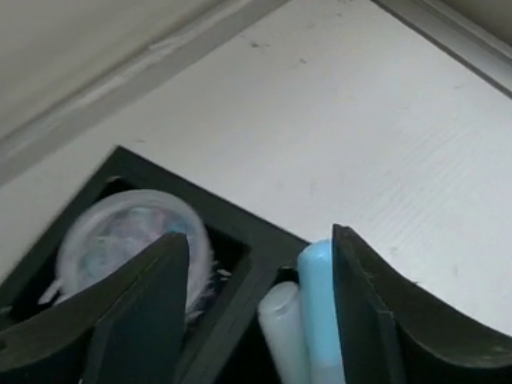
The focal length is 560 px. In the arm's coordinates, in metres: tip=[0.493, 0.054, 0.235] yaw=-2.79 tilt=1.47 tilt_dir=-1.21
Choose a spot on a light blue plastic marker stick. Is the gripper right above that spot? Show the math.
Light blue plastic marker stick: pixel (314, 262)
Going straight down, the gripper lands at: (277, 327)
Offset right in the picture ≈ 0.015 m
Offset up in the picture ≈ 0.017 m
Picture right, in the arm's axes = (cos(yaw), sin(yaw)) = (cos(-2.79), sin(-2.79)) = (-0.939, -0.344)
Picture up, in the arm's axes = (-sin(yaw), cos(yaw)) = (0.344, -0.939)
Move = offset right × picture right + offset up × picture up = 0.015 × (-0.939, -0.344) + 0.017 × (0.344, -0.939) = (-0.008, -0.021) m
Goal = tip + move = (0.493, 0.054) + (-0.008, -0.021) = (0.485, 0.033) m
Length of the move = √((-0.008)² + (-0.021)²) = 0.022 m
Lined up (within 0.02 m)? 0.022 ≥ 0.02, so no
